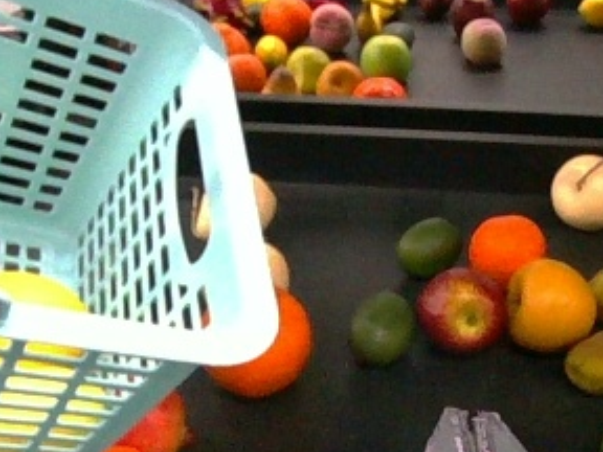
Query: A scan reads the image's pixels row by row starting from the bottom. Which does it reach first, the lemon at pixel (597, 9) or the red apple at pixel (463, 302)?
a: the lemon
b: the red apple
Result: b: the red apple
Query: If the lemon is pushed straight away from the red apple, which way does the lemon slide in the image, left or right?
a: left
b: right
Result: b: right
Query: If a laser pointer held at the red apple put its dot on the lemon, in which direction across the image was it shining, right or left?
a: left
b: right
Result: b: right
